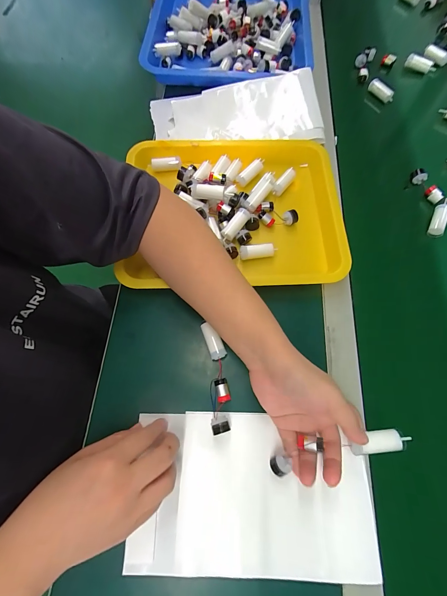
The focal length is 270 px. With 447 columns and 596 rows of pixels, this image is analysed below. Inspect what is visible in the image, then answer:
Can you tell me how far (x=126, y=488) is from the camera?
0.810 feet

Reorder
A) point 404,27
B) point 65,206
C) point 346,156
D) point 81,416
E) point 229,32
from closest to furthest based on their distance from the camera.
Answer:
point 65,206 → point 81,416 → point 229,32 → point 404,27 → point 346,156

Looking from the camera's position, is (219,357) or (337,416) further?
(219,357)

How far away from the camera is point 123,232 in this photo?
0.29m

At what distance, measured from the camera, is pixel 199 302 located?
0.31 meters

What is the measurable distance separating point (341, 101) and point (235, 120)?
899mm

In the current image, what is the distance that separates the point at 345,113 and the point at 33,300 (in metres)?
1.39

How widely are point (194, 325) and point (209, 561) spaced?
24.9 centimetres

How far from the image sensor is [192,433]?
332mm

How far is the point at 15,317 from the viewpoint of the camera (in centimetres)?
26.3

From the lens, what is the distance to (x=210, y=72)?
0.53 meters

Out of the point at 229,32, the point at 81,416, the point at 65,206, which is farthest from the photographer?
the point at 229,32

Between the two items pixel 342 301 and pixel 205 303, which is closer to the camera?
pixel 205 303

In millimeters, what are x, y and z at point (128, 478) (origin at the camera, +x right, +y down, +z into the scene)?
(-86, 164, 250)

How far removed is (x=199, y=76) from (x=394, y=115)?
3.079 ft

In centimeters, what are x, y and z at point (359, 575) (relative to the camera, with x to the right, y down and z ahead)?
(13.5, 27.4, 27.3)

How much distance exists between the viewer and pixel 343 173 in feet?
4.97

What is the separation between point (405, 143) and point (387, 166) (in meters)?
0.19

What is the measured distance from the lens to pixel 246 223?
40.5cm

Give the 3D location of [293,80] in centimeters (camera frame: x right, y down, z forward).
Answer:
(13.4, -41.9, 51.3)

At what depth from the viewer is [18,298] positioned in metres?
0.25

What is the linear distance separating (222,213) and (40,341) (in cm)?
28.7
